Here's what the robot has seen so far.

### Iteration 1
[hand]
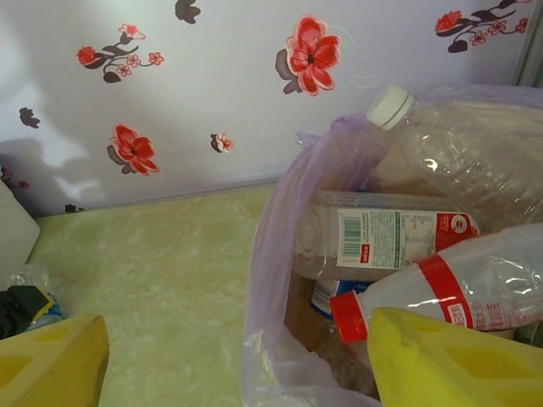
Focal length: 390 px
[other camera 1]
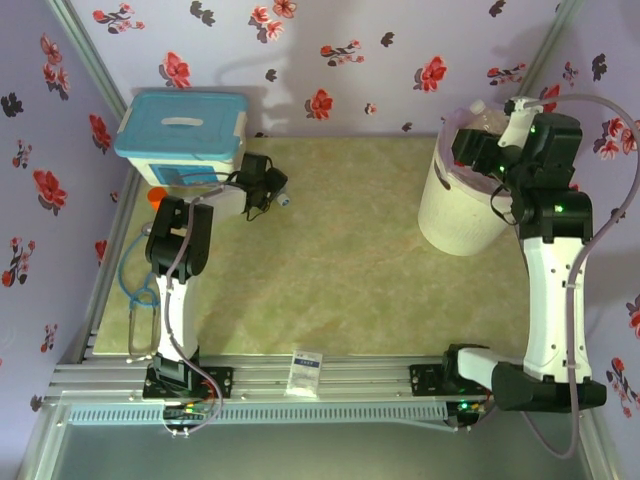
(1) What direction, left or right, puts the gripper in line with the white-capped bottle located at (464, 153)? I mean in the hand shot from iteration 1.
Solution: right

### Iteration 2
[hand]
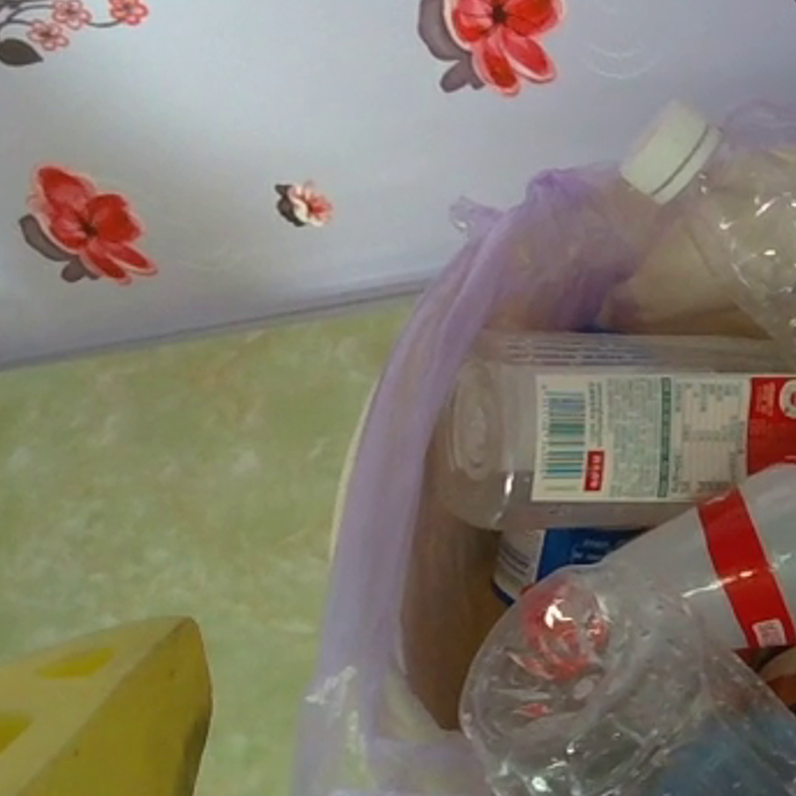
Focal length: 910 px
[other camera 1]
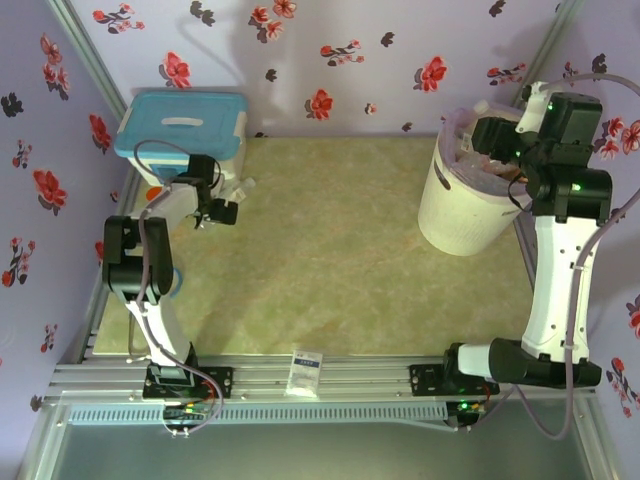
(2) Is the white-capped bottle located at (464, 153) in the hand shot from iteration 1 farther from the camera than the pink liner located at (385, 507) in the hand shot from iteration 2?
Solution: yes
